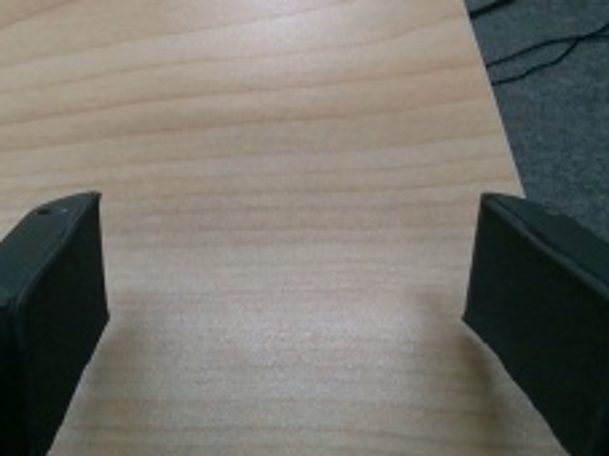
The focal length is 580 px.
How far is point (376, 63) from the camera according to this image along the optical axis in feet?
0.482

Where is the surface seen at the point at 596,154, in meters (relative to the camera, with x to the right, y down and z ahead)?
(0.480, -0.124, 1.016)

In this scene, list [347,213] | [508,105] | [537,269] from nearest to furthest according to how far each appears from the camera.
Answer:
[537,269], [347,213], [508,105]

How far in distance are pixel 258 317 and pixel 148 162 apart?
44 millimetres

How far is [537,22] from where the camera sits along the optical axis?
1159 millimetres

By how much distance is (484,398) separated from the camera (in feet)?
0.360

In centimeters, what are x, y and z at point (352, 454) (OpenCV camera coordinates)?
(0.8, 3.9, 10.3)

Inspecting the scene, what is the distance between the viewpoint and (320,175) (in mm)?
130

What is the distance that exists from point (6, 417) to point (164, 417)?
0.135 ft

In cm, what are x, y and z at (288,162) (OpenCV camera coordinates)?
(-0.4, -1.5, 13.1)

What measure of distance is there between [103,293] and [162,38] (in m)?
0.079

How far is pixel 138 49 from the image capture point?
14.4 cm

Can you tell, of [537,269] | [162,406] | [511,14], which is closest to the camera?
[537,269]

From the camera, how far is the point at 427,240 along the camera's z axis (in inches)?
4.89

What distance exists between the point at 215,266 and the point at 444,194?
52mm

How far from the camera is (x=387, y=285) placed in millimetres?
118

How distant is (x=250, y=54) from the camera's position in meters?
0.145

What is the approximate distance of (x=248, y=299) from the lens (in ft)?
0.377

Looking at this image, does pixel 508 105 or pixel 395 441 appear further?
pixel 508 105

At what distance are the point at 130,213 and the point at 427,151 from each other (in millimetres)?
68

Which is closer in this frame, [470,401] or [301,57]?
[470,401]

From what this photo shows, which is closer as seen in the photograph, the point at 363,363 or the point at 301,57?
the point at 363,363

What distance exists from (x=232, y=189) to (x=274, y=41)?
0.151ft
